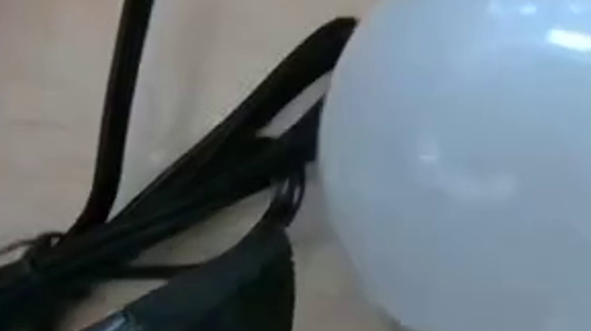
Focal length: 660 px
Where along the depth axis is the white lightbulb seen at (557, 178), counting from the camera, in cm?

Depth: 6.5 centimeters.

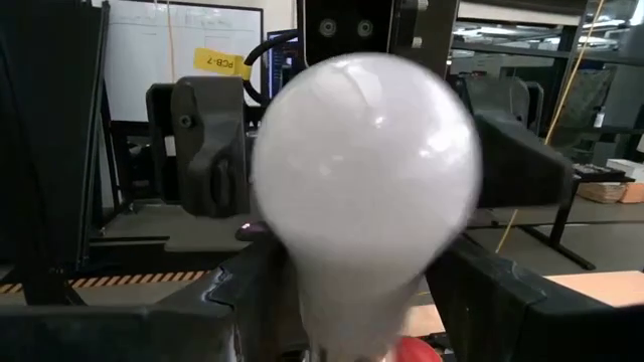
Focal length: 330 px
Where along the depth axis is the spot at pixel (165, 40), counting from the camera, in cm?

Depth: 254.9 centimeters.

